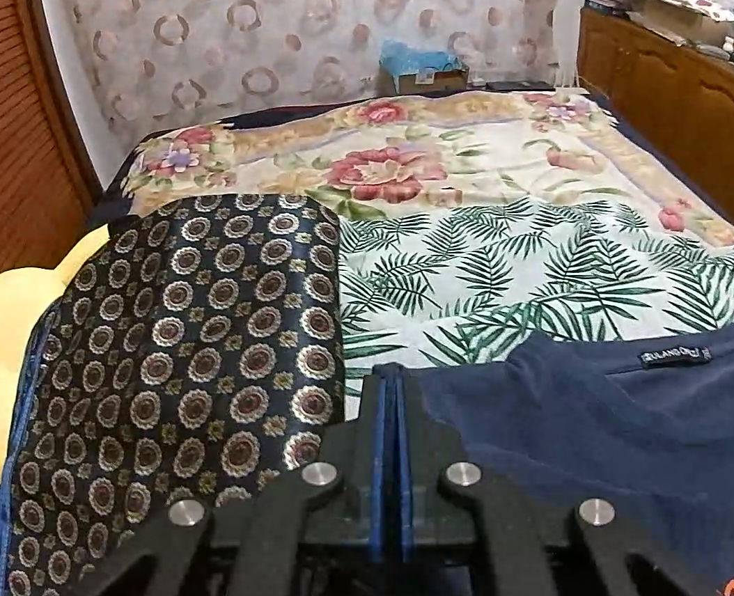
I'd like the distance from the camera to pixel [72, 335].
18.8 centimeters
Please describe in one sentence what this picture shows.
A black gripper is positioned in front of a bed on which a dark fabric with round medallions, a white cloth with green leaves, a navy garment and floral bedding are laid out, with wooden furniture to the right.
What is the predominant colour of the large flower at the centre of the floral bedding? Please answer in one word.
Red
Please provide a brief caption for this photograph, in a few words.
Gripper above fabrics on a bed
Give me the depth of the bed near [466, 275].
56.0 centimeters
